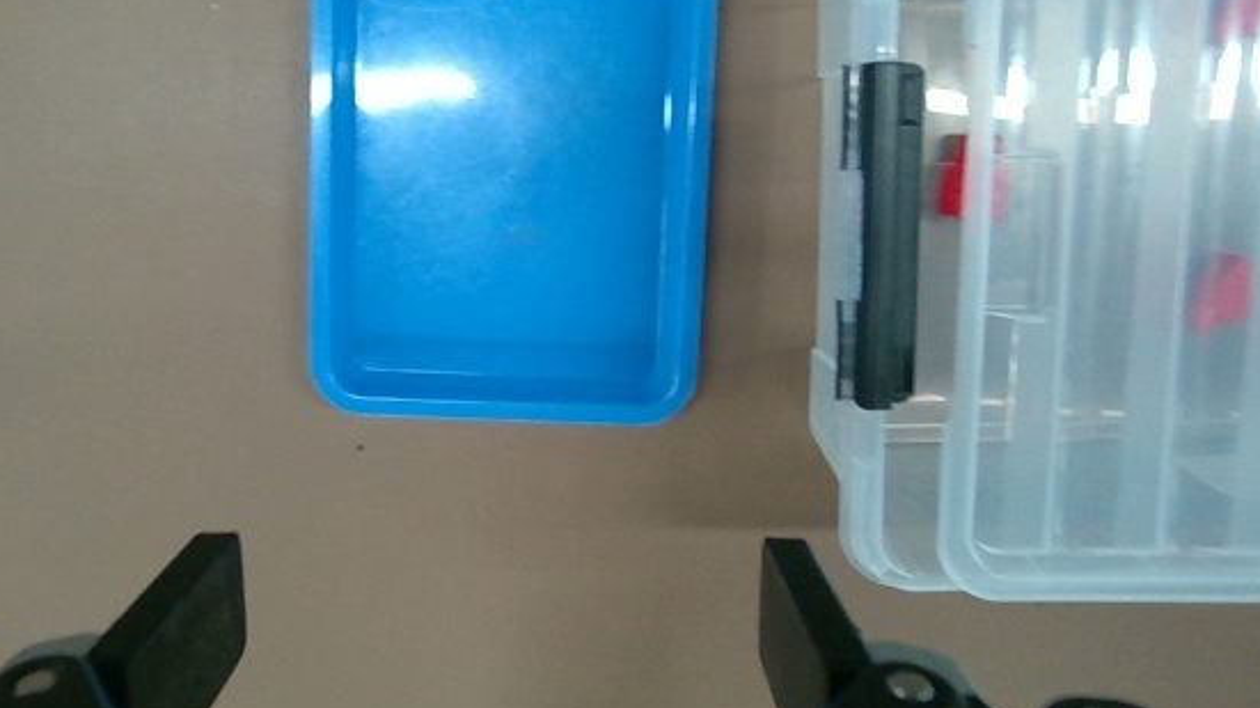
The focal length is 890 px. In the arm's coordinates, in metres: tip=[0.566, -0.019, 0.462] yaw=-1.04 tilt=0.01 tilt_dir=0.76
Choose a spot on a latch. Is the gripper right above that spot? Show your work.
Latch: pixel (878, 237)
Going straight down, the gripper lands at: (544, 289)
Offset right in the image ≈ 0.174 m
Offset up in the image ≈ 0.043 m
Image right, in the arm's axes = (cos(yaw), sin(yaw)) = (cos(-1.04), sin(-1.04)) = (0.506, -0.862)
Image up, in the arm's axes = (-sin(yaw), cos(yaw)) = (0.862, 0.506)
Move = offset right * image right + offset up * image up = 0.174 * (0.506, -0.862) + 0.043 * (0.862, 0.506) = (0.125, -0.128) m
Target = tip + move = (0.566, -0.019) + (0.125, -0.128) = (0.691, -0.147) m
Length of the move = sqrt(0.125^2 + (-0.128)^2) = 0.179 m
Lined up (within 0.02 m)? 0.179 >= 0.02, so no
